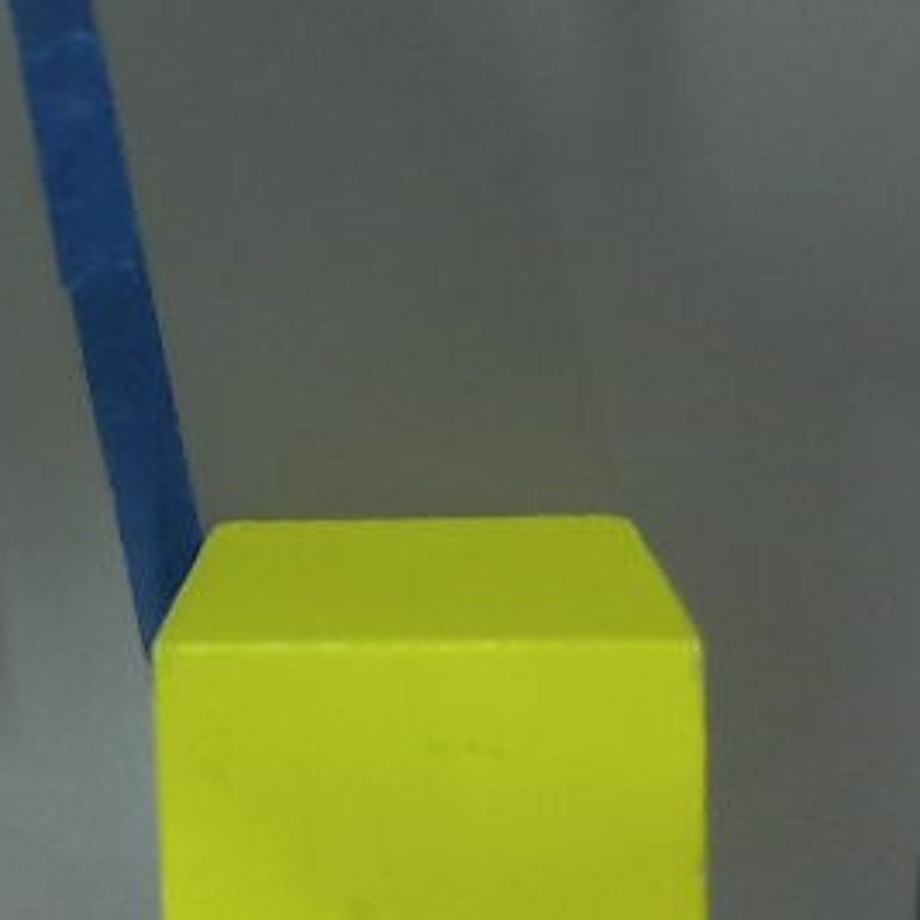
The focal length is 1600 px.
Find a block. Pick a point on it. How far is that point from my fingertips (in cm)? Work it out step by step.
Where the fingertips would meet: at (422, 899), depth ≈ 16.0 cm
Block: at (432, 725), depth ≈ 13.7 cm
Ahead = object depth − fingertip depth = 13.7 − 16.0 = -2.3 cm
Right of the fingertips ≈ -0.1 cm
Down from the fingertips ≈ -2.3 cm
Total distance = √(ahead² + right² + down²) = √((-2.3)² + (-0.1)² + (-2.3)²) = 3.3 cm
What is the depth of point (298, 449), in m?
0.19
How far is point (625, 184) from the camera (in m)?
0.18
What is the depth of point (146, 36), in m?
0.18
